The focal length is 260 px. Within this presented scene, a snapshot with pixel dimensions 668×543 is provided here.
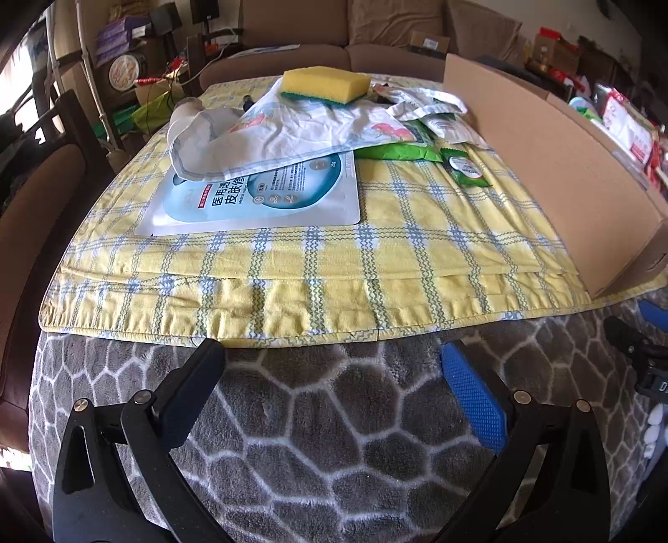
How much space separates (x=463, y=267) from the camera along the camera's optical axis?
13.0 centimetres

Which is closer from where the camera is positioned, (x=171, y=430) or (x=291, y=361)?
(x=171, y=430)

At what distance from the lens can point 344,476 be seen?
7.6 centimetres

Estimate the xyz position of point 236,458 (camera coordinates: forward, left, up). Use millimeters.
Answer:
(79, 39, -77)

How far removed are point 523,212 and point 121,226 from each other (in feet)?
1.09

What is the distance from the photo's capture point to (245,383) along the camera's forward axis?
0.10 metres

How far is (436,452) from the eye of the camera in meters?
0.08

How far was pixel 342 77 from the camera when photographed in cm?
20.7

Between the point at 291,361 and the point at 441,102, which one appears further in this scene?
the point at 441,102

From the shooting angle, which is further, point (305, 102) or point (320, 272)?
point (305, 102)

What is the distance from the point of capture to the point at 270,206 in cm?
16.0

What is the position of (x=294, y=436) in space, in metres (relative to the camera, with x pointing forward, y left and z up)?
(0.087, 0.015, -0.067)

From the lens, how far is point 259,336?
11.1cm

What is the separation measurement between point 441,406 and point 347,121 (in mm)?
221

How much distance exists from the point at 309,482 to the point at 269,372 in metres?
0.05

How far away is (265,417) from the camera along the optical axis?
0.09m

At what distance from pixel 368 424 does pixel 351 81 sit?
270 mm

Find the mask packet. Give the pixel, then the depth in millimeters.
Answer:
(259, 196), 165 millimeters
